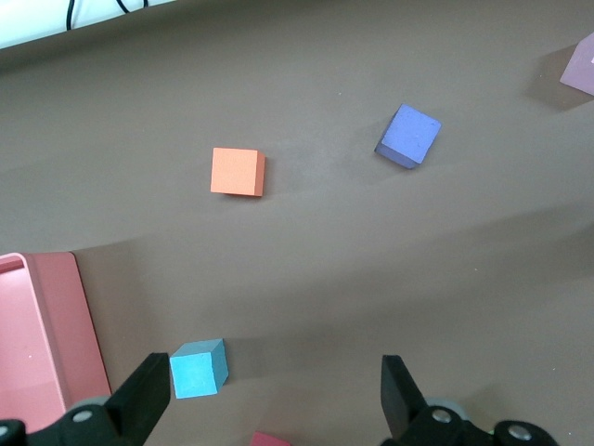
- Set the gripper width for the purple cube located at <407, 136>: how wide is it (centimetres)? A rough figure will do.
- About 6 cm, judging by the image.
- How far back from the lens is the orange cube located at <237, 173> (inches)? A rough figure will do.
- The depth is 19 in.
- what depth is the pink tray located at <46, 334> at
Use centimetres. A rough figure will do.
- The pink tray located at <46, 334> sits about 46 cm away.
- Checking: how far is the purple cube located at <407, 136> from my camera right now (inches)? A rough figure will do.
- Looks like 18 in.
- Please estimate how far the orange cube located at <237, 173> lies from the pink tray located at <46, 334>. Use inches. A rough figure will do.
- 13 in
